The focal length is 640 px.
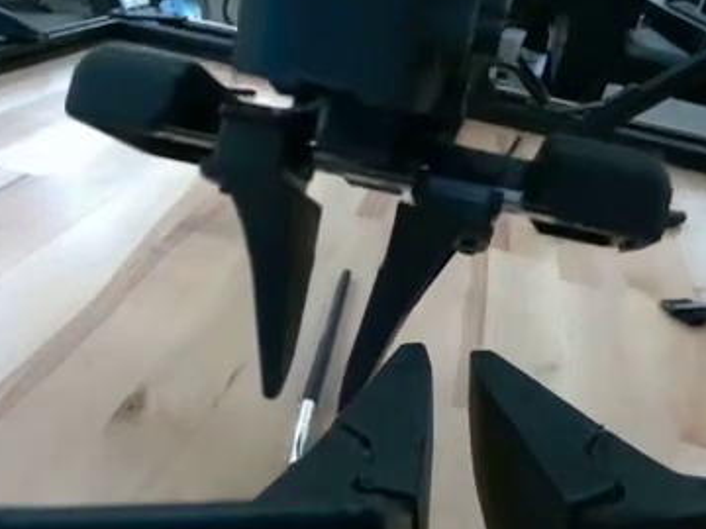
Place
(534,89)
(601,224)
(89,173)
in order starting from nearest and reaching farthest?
1. (601,224)
2. (89,173)
3. (534,89)

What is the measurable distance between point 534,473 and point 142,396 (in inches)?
7.91

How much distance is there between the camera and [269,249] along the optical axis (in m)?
0.203

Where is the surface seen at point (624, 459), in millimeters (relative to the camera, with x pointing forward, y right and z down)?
(66, 29, 21)

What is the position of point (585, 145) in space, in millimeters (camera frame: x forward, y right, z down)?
(179, 67, -34)

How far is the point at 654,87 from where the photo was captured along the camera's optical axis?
0.595 meters

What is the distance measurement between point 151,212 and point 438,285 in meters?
0.166

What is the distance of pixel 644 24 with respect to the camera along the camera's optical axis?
3.260ft

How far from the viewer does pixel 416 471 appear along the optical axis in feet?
0.214

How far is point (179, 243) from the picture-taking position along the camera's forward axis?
13.44 inches

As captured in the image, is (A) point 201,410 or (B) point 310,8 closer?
(B) point 310,8

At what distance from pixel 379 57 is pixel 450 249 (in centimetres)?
7.0

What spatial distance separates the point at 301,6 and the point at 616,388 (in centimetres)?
23.0

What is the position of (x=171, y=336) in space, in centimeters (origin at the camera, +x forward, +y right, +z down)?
(27.6, -7.6, 3.0)

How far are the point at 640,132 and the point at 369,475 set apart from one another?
65.8cm

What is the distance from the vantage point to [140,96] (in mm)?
198

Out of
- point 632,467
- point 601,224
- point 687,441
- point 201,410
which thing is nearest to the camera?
point 632,467

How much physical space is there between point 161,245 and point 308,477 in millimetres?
293

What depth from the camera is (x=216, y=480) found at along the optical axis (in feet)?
0.701

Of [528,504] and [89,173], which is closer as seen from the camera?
[528,504]

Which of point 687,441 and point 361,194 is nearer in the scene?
point 687,441

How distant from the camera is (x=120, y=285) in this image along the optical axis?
302 millimetres

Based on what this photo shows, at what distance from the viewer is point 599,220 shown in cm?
17.4
